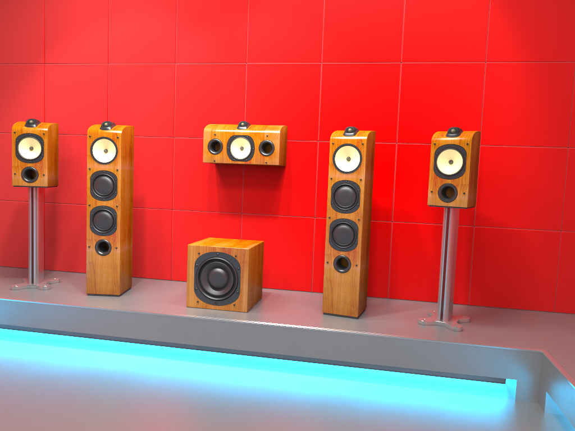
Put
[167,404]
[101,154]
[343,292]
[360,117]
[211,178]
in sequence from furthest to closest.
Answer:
[211,178], [360,117], [101,154], [343,292], [167,404]

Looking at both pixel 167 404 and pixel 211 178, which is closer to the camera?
pixel 167 404

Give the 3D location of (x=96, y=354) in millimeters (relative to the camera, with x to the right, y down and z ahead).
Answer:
(-1045, 765, 2729)

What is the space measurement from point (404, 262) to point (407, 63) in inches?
49.3

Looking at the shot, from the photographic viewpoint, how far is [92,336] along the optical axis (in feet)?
9.82

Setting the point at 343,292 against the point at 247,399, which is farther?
the point at 343,292

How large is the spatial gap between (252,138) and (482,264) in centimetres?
163

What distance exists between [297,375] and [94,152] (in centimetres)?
173

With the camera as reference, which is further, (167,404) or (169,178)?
(169,178)

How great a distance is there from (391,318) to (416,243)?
61cm

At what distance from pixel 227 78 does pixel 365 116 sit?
37.6 inches

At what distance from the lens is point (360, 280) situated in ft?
8.93

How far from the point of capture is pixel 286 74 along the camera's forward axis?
3248mm

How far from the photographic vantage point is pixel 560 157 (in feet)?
9.75

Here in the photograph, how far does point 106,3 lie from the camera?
11.3 ft

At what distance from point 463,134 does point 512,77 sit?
745 mm

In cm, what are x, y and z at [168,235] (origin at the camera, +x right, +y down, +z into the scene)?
(-84, 14, 349)

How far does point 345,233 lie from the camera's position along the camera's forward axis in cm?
271

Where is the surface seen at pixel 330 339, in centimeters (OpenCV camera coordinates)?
(22, 63, 251)

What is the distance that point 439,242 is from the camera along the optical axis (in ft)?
10.3

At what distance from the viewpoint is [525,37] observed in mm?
2961

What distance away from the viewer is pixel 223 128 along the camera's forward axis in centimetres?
313

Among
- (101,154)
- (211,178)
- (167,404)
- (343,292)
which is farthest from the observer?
(211,178)
